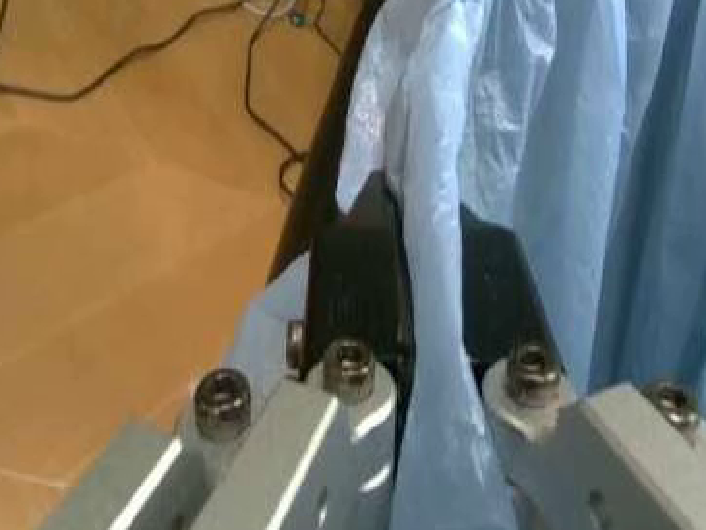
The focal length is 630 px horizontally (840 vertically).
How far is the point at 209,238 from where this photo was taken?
922mm

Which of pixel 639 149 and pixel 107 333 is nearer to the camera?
pixel 639 149

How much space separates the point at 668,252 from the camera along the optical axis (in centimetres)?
16.0

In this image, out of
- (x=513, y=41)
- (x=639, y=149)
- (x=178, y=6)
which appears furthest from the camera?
(x=178, y=6)

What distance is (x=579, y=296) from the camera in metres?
0.150

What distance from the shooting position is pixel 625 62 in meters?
0.134

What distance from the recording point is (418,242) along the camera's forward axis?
4.00 inches

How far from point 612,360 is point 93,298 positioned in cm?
77.0

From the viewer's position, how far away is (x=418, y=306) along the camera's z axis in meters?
0.099

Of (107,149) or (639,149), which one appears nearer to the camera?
(639,149)

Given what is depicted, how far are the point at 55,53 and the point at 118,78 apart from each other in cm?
10.4

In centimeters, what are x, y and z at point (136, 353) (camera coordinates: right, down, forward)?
(-27.5, 8.4, 80.7)

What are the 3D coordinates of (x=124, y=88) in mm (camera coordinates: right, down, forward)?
(-370, -217, 1008)

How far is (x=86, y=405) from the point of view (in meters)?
0.758

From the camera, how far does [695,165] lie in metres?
0.152

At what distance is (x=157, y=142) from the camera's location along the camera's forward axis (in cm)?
97.6

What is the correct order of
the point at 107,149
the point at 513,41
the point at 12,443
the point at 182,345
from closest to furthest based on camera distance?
the point at 513,41
the point at 12,443
the point at 182,345
the point at 107,149

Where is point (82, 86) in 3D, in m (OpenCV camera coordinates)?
(-0.431, -0.215, 0.986)

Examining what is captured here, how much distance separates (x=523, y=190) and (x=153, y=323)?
29.80 inches

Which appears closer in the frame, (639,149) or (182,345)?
(639,149)

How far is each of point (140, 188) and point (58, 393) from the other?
0.870 feet

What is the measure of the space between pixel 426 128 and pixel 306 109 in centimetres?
102.2

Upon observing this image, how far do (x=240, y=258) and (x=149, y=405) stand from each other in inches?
8.54
